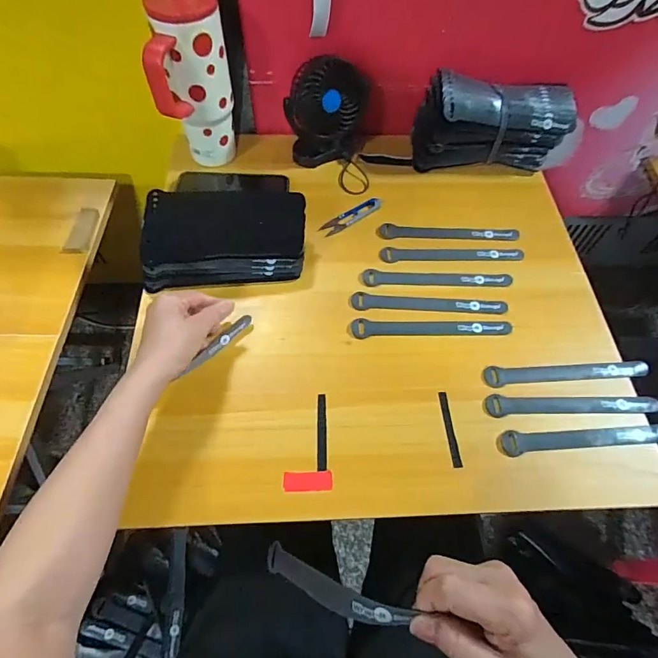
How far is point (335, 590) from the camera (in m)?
0.344
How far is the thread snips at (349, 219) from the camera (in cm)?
60.9
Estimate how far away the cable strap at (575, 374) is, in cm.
49.3
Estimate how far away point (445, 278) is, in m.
0.558
